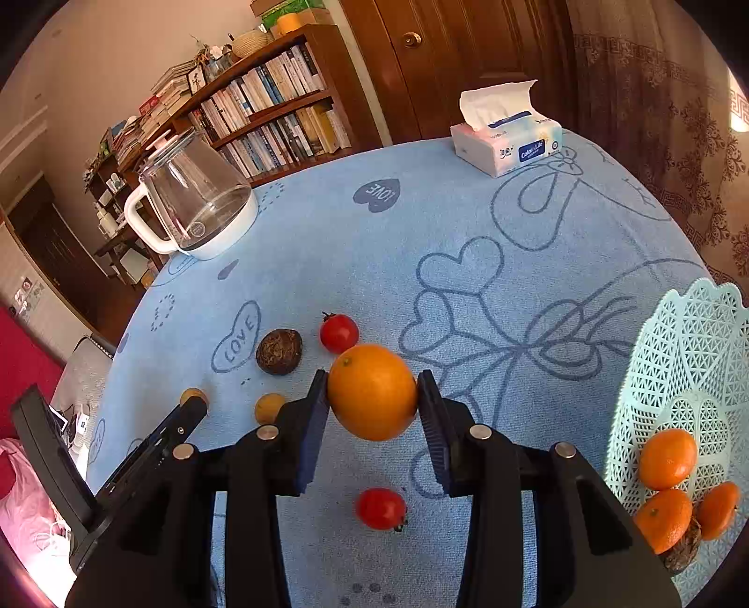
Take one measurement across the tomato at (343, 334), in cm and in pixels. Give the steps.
Physical size ≈ 2.9 cm
Edges: (319, 332), (359, 336)
Size in pixels = sqrt((359 - 319)^2 + (336 - 332)^2) = 40 px
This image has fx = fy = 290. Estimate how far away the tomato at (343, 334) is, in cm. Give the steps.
Depth = focal length * physical size / size in pixels = 290 * 2.9 / 40 = 21.0 cm
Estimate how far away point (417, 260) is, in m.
0.248
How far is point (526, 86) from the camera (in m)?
0.250
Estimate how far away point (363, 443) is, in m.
0.171
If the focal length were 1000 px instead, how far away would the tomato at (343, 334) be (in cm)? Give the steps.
Depth = focal length * physical size / size in pixels = 1000 * 2.9 / 40 = 72.5 cm
